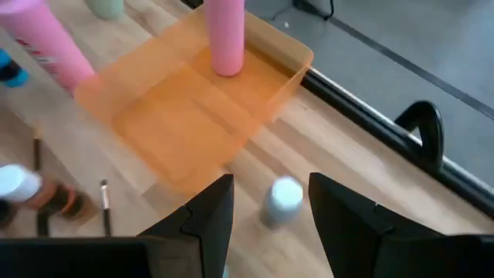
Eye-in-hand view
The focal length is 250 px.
<question>Would pulling the white cap near (x=19, y=181) to the right bring it closer to the centre of the photo?
A) no
B) yes</question>
<answer>B)</answer>
<question>If every pixel's y were replaced by height minus y, which side would the pink bottle near (x=29, y=22) land on, right or left?
A) right
B) left</question>
<answer>B)</answer>
